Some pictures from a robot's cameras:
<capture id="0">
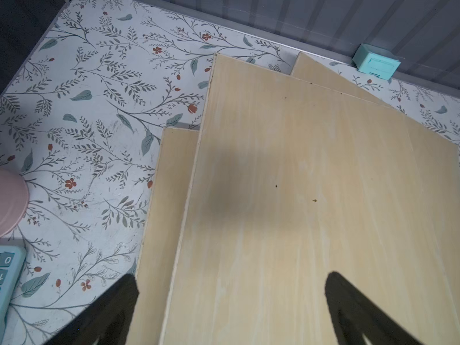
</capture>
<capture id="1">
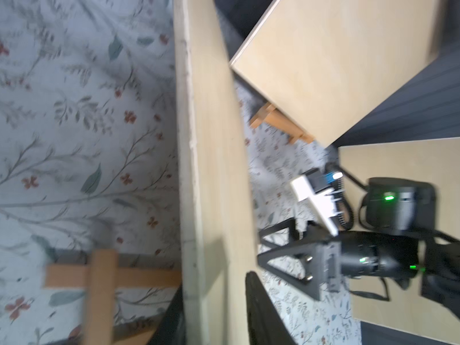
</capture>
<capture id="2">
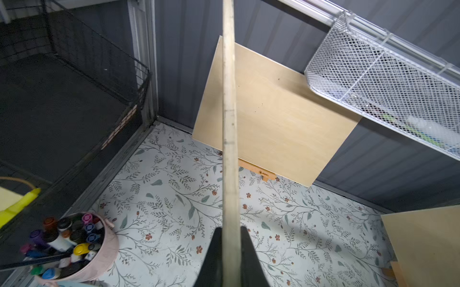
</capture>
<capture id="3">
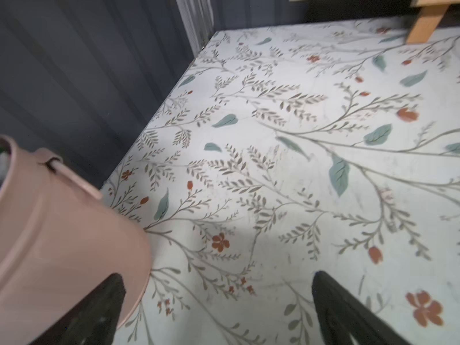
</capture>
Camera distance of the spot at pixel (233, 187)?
0.185 m.
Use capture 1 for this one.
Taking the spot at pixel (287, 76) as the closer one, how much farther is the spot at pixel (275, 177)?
0.110 m.
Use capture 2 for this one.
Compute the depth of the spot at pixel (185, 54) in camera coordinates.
0.474 m.
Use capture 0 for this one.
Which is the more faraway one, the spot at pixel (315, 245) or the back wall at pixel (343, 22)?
The back wall at pixel (343, 22).
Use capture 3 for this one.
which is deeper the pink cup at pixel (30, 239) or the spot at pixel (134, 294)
The spot at pixel (134, 294).
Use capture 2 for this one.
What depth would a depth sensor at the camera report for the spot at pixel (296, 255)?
0.474 m.
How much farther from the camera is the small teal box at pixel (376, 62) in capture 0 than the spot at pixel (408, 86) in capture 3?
0.135 m.
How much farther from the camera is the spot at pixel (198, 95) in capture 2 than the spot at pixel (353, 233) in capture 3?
0.409 m.
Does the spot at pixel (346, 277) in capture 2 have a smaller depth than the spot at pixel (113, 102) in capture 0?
No.
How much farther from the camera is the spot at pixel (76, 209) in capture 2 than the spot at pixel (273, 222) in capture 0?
0.209 m.
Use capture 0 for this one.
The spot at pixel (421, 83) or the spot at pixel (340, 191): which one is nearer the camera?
The spot at pixel (340, 191).
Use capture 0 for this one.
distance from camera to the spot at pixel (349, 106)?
0.277 m.
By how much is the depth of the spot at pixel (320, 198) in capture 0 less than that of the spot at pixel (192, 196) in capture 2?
0.270 m.
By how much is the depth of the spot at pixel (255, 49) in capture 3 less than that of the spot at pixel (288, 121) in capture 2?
0.184 m.
